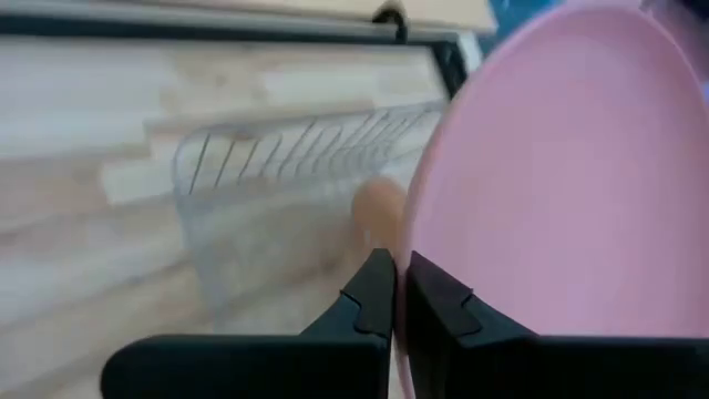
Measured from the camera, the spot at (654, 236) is 17.0 cm away.
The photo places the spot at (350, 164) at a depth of 55.7 cm.
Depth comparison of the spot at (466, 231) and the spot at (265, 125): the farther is the spot at (265, 125).
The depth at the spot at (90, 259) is 34.2 cm.
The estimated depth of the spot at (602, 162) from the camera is 15.4 cm.
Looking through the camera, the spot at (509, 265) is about 14.7 cm away.
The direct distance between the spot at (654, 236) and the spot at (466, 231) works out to 10.8 cm.
